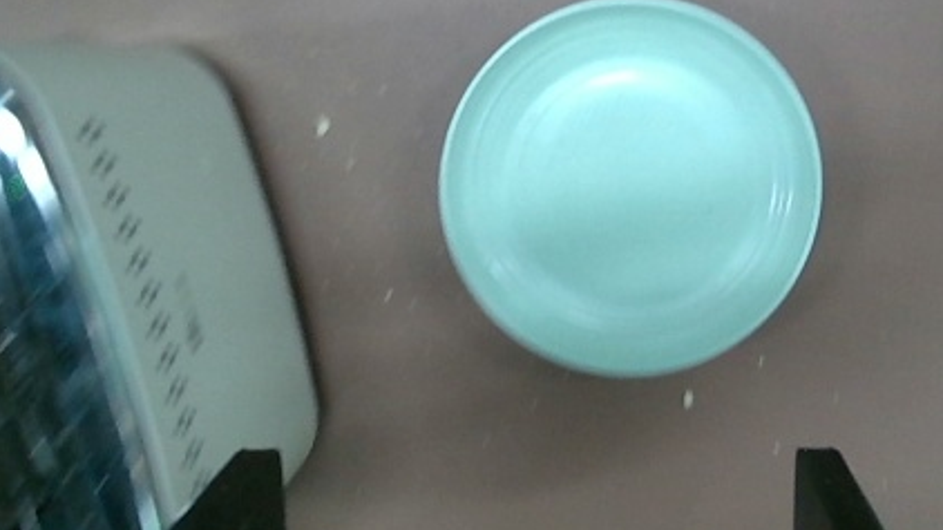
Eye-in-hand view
Operator: Can you tell me whether the plate at pixel (631, 164) is more than 20 inches from the gripper's fingertips in a straight line?
Robot: no
Operator: Estimate from the photo: is the toaster within 4 inches of the gripper's fingertips in a straight line?
Robot: no
